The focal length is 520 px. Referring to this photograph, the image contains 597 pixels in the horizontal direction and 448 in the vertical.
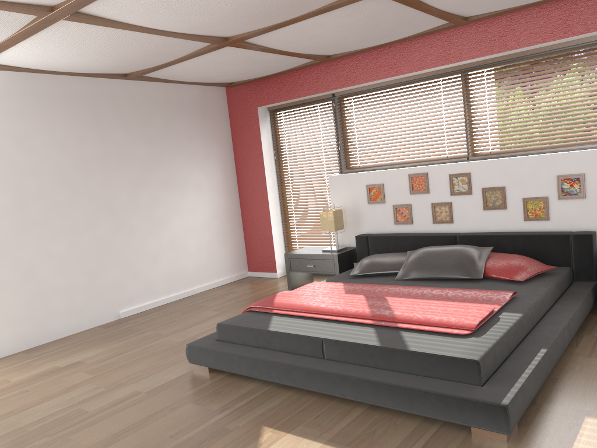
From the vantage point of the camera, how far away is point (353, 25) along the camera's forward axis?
391cm

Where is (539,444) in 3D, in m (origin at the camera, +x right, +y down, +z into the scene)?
(1.05, 0.96, 2.26)

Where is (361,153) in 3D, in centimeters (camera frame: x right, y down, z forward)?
(69, -77, 565)

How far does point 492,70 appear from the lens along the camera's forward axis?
4.67m

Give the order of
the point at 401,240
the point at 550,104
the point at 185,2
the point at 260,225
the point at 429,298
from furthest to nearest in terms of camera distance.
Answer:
1. the point at 260,225
2. the point at 401,240
3. the point at 550,104
4. the point at 429,298
5. the point at 185,2

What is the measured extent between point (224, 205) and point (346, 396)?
4.03 m

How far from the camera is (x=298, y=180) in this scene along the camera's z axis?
6318 millimetres

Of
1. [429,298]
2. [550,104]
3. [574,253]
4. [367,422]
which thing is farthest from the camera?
[550,104]

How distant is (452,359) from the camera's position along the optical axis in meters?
2.54

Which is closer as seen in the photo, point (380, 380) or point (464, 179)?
point (380, 380)

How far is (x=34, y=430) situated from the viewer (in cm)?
295

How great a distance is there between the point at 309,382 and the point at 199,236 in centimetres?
351

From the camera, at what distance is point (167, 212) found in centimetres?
578

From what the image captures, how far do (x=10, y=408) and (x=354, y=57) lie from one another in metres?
4.28

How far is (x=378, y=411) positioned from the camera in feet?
8.91

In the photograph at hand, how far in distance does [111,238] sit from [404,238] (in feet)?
9.60

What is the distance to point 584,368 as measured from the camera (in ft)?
9.66

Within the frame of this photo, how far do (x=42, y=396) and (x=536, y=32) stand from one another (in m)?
4.63

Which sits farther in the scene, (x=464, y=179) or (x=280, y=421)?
(x=464, y=179)

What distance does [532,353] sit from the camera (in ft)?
9.12

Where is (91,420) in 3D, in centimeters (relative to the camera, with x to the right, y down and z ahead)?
(-120, 114, 300)

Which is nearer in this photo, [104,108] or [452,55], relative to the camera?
[452,55]

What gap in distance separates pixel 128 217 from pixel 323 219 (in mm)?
2037
